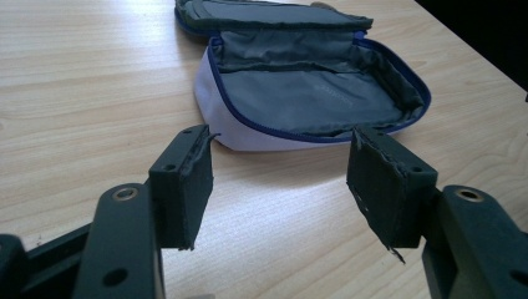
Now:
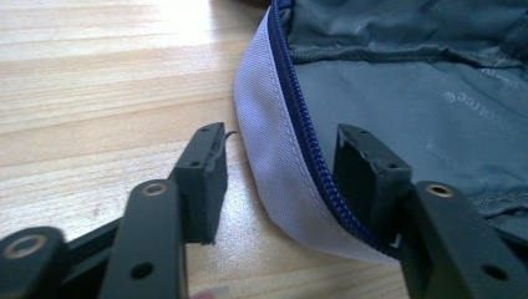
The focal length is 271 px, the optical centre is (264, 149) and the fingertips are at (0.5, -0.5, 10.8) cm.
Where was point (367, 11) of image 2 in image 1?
[265, 45]
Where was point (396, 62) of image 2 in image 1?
[286, 71]
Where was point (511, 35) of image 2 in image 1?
[350, 56]
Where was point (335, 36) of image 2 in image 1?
[249, 59]
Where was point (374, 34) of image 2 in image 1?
[271, 57]
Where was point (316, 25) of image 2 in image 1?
[237, 53]
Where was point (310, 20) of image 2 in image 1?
[233, 50]
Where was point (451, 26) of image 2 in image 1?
[316, 52]
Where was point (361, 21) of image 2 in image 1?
[262, 50]
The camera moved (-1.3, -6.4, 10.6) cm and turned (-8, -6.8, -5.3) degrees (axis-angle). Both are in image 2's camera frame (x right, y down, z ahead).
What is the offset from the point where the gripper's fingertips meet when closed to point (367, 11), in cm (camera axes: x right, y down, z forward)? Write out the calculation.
In image 1: (265, 45)
Lens distortion: small
Without the rotation = (265, 45) rotated by (8, 6.8, 5.3) degrees = (311, 0)
Disparity in x = 311 − 367 = -56 px
Pixels from centre = 311 − 264 = 47 px
Depth = (focal length × move right − pixels from centre × move ahead) ÷ disparity = (271 × (-1.3) − 47 × 10.6) ÷ (-56) = (-352.3 − 498.2) ÷ (-56) = -850.5 ÷ (-56) = 15.2 cm
Right of the camera = (x − centre x) × depth ÷ focal length = (367 − 264) × 15.2 ÷ 271 = 5.8 cm
Down from the camera = (y − centre y) × depth ÷ focal length = (11 − 149) × 15.2 ÷ 271 = -7.7 cm
From the fingertips = (right, down, depth) − fingertips = (5.8, -7.7, 15.2) − (0.5, -0.5, 10.8) = (5.3, -7.2, 4.4) cm
Between the fingers? no
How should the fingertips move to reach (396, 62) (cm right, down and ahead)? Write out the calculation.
In image 1: (286, 71)
Lens distortion: small
Without the rotation = (286, 71) rotated by (8, 6.8, 5.3) degrees = (330, 30)
Disparity in x = 330 − 396 = -66 px
Pixels from centre = 330 − 264 = 66 px
Depth = (focal length × move right − pixels from centre × move ahead) ÷ disparity = (271 × (-1.3) − 66 × 10.6) ÷ (-66) = (-352.3 − 699.6) ÷ (-66) = -1051.9 ÷ (-66) = 15.9 cm
Right of the camera = (x − centre x) × depth ÷ focal length = (396 − 264) × 15.9 ÷ 271 = 7.7 cm
Down from the camera = (y − centre y) × depth ÷ focal length = (62 − 149) × 15.9 ÷ 271 = -5.1 cm
From the fingertips = (right, down, depth) − fingertips = (7.7, -5.1, 15.9) − (0.5, -0.5, 10.8) = (7.2, -4.6, 5.1) cm
Between the fingers? no
